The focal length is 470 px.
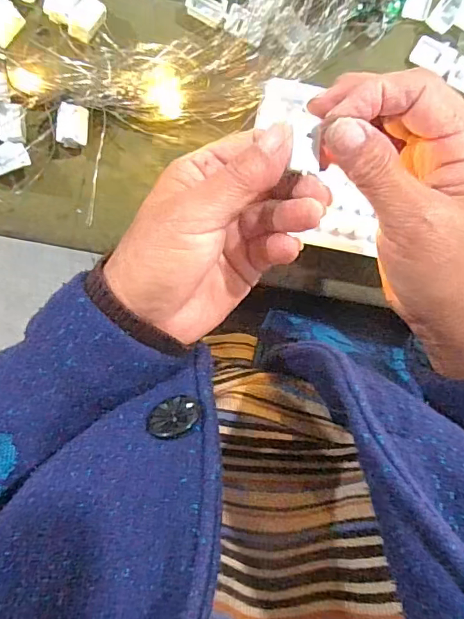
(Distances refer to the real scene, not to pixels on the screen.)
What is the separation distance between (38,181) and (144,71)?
0.348 feet

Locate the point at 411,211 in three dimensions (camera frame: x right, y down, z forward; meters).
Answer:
(0.077, -0.042, 0.201)

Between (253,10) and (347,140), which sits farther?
(253,10)

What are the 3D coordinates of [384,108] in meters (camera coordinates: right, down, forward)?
(0.067, -0.088, 0.205)

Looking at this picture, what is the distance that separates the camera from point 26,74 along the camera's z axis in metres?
0.305

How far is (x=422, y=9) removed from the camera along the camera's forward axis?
0.317 meters

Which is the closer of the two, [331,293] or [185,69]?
[185,69]

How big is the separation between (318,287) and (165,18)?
0.698ft

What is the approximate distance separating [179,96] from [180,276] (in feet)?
0.517

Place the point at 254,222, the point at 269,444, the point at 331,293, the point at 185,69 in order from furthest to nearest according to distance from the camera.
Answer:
the point at 331,293 > the point at 185,69 > the point at 269,444 > the point at 254,222

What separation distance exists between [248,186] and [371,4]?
19.0cm

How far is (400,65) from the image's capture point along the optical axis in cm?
32.4

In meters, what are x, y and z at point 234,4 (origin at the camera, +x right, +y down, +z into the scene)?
(0.001, -0.201, 0.305)

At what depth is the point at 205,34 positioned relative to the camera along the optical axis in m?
0.298

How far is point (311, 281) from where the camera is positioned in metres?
0.346

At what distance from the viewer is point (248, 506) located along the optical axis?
0.236 m

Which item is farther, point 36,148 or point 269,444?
point 36,148

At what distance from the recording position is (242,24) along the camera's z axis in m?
0.307

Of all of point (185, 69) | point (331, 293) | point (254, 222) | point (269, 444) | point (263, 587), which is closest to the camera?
point (263, 587)

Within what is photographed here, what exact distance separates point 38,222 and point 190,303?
16.2 cm

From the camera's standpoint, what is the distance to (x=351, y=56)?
0.319m

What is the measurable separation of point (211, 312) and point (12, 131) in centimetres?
19.0

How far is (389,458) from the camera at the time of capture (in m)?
0.160
